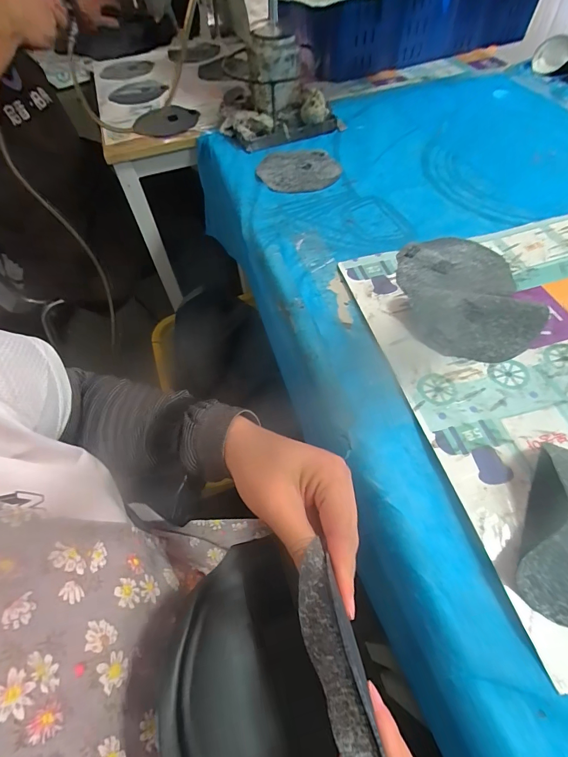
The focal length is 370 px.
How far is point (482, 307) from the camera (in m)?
0.454
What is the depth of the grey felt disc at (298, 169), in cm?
68.8
